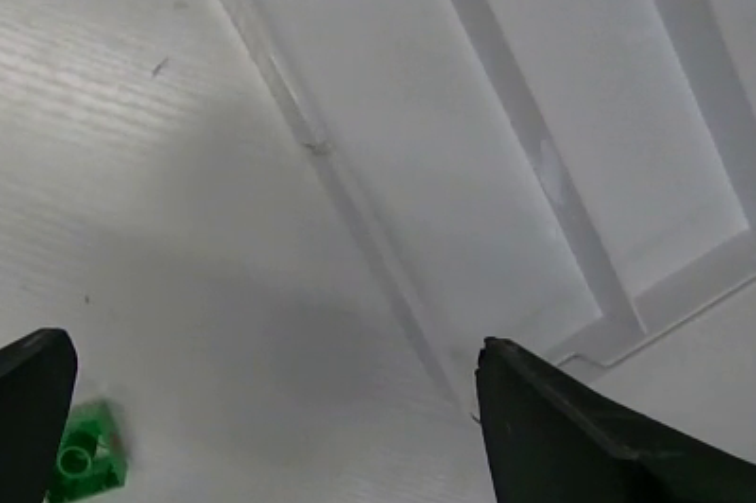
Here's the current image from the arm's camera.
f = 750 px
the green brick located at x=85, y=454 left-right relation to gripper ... left
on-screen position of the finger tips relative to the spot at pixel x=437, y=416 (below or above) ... above
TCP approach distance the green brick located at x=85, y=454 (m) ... 0.048
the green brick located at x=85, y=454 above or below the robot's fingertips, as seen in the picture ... below
